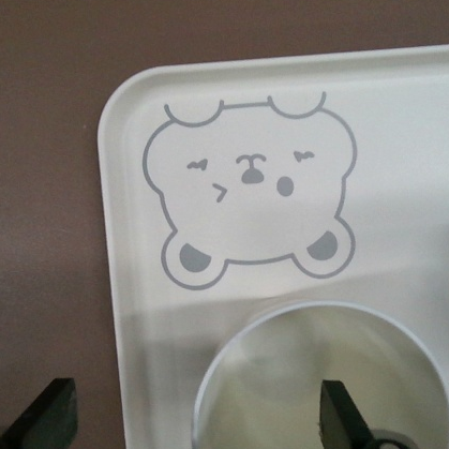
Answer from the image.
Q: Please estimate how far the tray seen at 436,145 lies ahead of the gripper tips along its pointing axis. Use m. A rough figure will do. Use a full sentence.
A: The gripper's remaining advance to be level with the tray seen at 436,145 is 0.05 meters.
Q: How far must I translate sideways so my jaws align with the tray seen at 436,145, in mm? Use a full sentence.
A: Lining my fingers up with the tray seen at 436,145 takes a sideways move of 115 millimeters to the right.
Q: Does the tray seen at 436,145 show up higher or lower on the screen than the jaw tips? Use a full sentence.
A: In the photo, the tray seen at 436,145 appears higher than the jaw tips.
